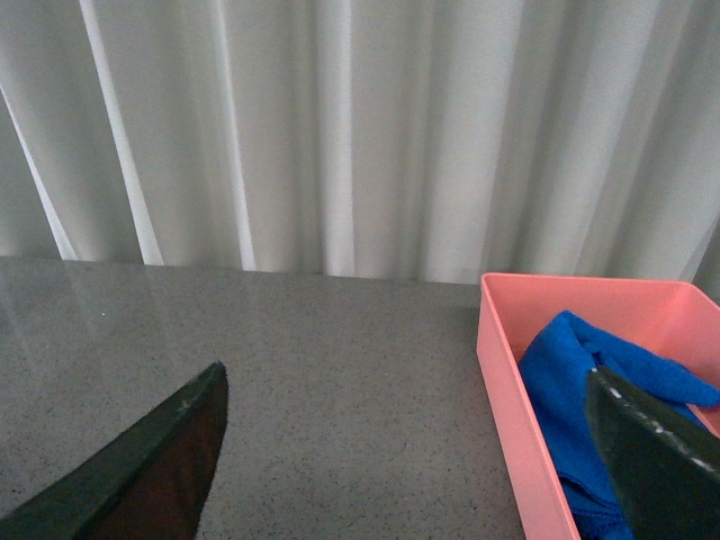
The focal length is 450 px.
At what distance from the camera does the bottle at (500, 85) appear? Can't see any bottle
Find the bright royal-blue fluffy terry towel. Give the pixel, then the depth in mm. (554, 367), 419 mm
Tell me the distance between pixel (554, 132) and pixel (486, 478). 444 mm
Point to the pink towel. Can't see any pink towel
